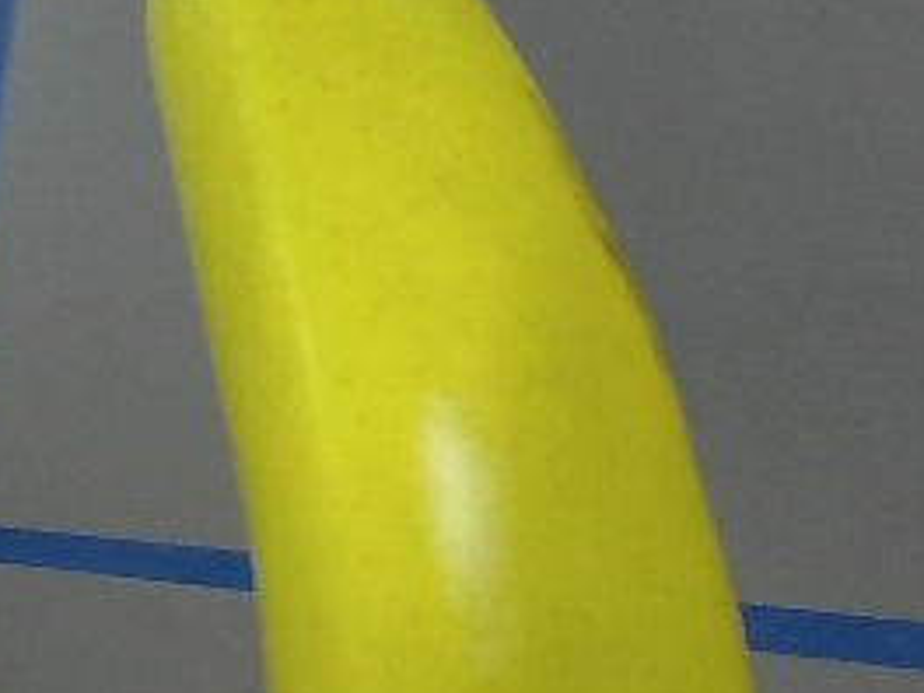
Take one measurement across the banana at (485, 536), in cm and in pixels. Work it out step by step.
Actual size: about 3.3 cm
Edge pixels: (258, 566), (706, 509)
Size in the image = sqrt((706 - 258)^2 + (566 - 509)^2) = 452 px
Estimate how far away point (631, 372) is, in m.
0.118
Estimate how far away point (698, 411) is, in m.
0.371
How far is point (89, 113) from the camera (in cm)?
47.2
